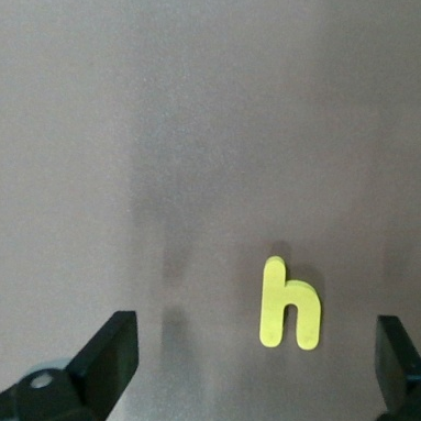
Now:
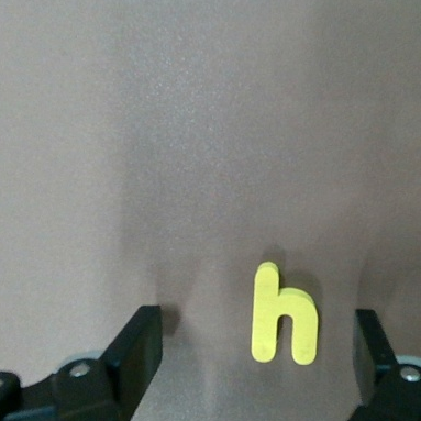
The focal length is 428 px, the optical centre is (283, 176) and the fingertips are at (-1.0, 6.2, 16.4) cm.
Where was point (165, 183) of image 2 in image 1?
[182, 183]
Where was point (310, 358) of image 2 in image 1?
[313, 344]
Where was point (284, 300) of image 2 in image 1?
[290, 291]
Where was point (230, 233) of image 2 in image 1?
[241, 229]
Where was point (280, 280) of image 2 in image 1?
[287, 273]
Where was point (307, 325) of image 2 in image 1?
[310, 314]
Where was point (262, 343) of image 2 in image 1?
[269, 330]
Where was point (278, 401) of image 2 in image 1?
[284, 384]
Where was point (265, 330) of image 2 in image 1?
[273, 318]
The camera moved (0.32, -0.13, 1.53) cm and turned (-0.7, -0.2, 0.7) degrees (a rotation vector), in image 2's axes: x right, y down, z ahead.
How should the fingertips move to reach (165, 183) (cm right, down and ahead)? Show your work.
Same point in image 1: (182, 183)
Lens distortion: small
Without the rotation = (182, 183) rotated by (0.7, 0.2, -0.7) degrees = (184, 179)
Shift in x = 184 − 165 = 19 px
Pixels from centre = 184 − 283 = -99 px
Depth = (focal length × move right − pixels from centre × move ahead) / shift = (428 × 0.32 − (-99) × 1.53) / 19 = (136.96 − (-151.47)) / 19 = 288.43 / 19 = 15.2 cm
Right of the camera = (x − centre x) × depth / focal length = (165 − 283) × 15.2 / 428 = -4.2 cm
Down from the camera = (y − centre y) × depth / focal length = (183 − 176) × 15.2 / 428 = 0.2 cm
Offset = (right, down, depth) − fingertips = (-4.2, 0.2, 15.2) − (-1.0, 6.2, 16.4) = (-3.2, -6.0, -1.2) cm
If I closed now, would that point be between the fingertips? no
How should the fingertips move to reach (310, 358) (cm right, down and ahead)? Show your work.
Same point in image 1: (313, 344)
Lens distortion: small, but the shift is too small to rely on once the turn is undone
Estimated depth ≈ 14.8 cm
Right of the camera = (x − centre x) × depth / focal length = (310 − 283) × 14.8 / 428 = 0.9 cm
Down from the camera = (y − centre y) × depth / focal length = (358 − 176) × 14.8 / 428 = 6.3 cm
Offset = (right, down, depth) − fingertips = (0.9, 6.3, 14.8) − (-1.0, 6.2, 16.4) = (1.9, 0.1, -1.6) cm
If I closed now, would that point be between the fingertips? yes
